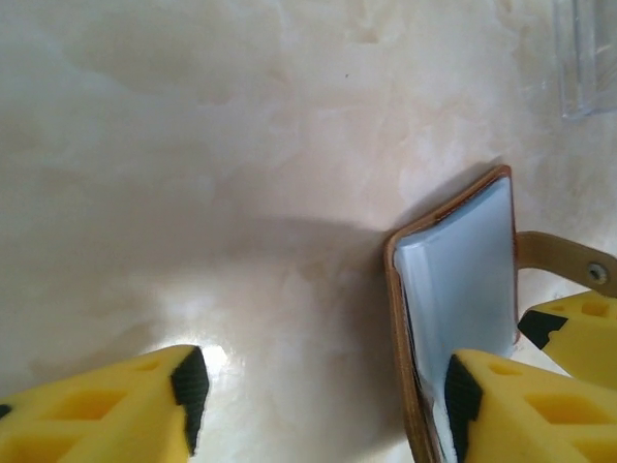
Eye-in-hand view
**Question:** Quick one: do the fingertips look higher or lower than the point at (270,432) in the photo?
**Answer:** higher

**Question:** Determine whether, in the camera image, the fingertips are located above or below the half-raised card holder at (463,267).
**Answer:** below

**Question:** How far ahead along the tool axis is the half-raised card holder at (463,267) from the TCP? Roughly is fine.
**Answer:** 3 in

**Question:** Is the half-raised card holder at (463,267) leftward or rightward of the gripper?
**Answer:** right

